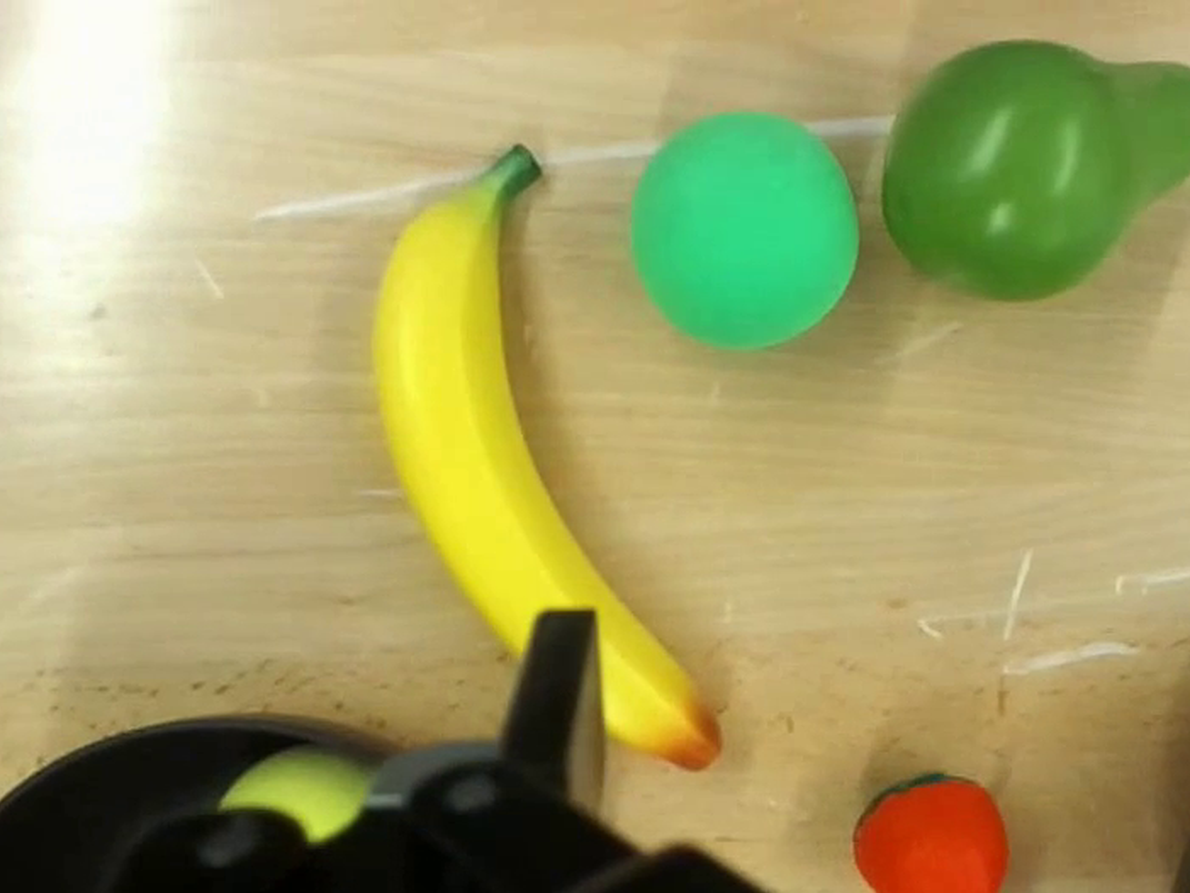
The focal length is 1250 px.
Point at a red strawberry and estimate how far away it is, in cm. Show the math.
Location: (934, 854)
Opposite edges: (853, 853), (1009, 853)
Span in the image = 1009 - 853 = 156 px
Physical span ≈ 4.7 cm
Distance from the camera = focal length × physical span / span in the image = 1250 × 4.7 / 156 = 37.7 cm
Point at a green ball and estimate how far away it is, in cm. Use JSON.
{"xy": [744, 231], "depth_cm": 31.1}
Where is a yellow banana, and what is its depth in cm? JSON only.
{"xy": [471, 460], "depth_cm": 34.1}
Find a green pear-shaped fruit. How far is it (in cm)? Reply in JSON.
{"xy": [1014, 170], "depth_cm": 29.6}
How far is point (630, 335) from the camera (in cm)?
37.7
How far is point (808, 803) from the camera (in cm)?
39.4
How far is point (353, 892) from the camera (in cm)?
10.2
